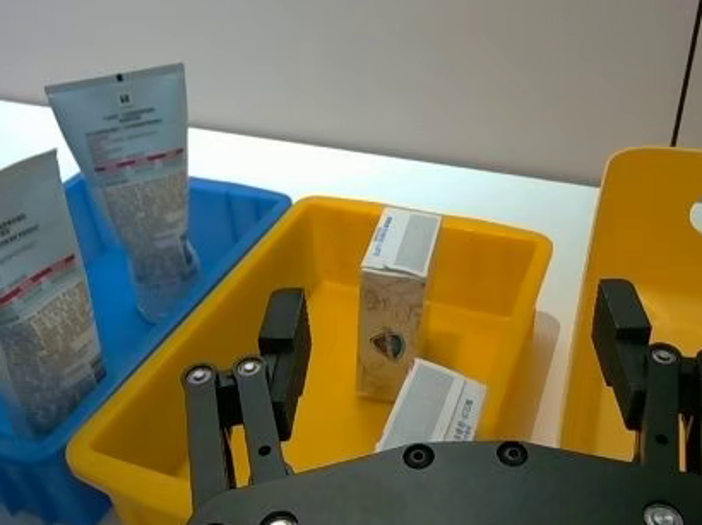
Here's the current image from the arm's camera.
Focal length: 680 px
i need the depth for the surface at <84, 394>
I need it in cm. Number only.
35.6
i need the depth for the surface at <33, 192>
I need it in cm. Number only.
30.5
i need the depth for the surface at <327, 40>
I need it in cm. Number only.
58.8
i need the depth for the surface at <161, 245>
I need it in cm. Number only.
41.5
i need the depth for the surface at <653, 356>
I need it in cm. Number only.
15.1
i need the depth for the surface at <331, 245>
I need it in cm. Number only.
46.4
